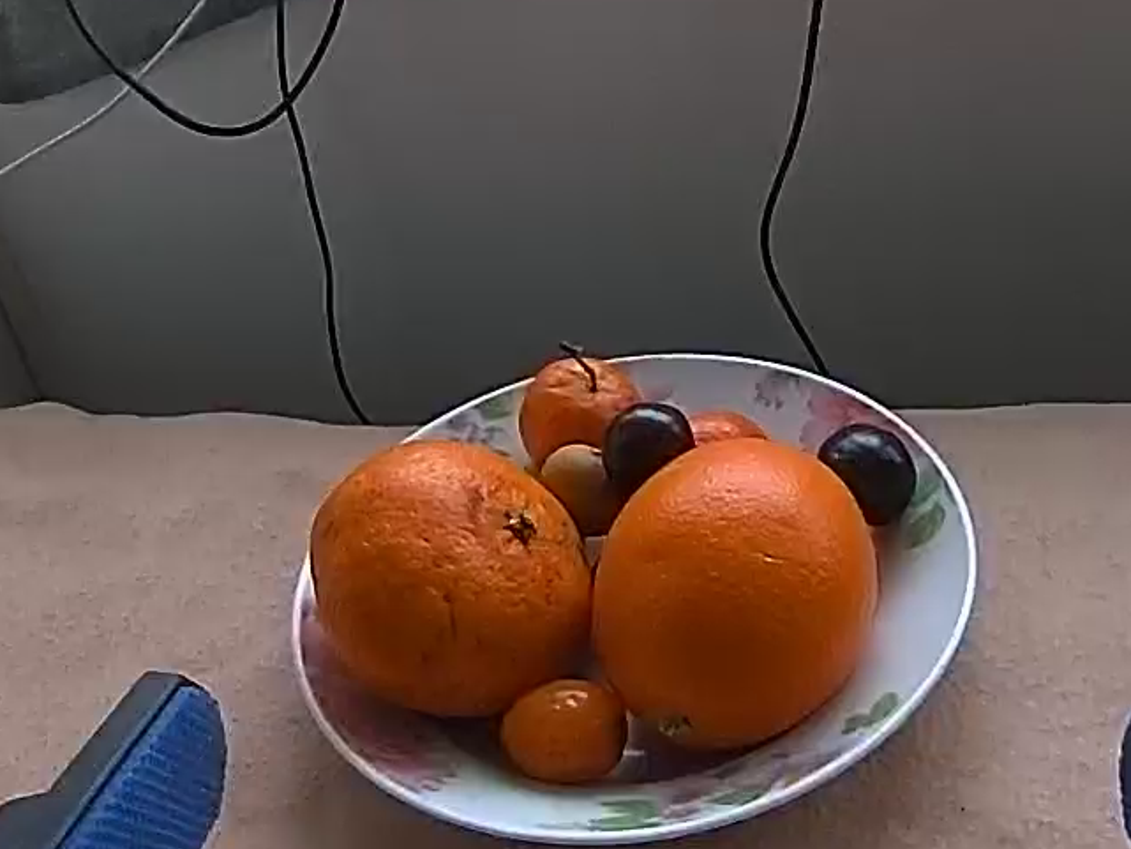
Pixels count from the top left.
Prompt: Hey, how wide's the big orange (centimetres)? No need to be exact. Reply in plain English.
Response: The big orange: about 7 centimetres.

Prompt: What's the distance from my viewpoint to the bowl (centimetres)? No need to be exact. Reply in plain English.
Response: Roughly 26 centimetres.

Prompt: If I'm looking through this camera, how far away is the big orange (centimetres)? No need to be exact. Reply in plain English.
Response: Its depth is about 22 centimetres.

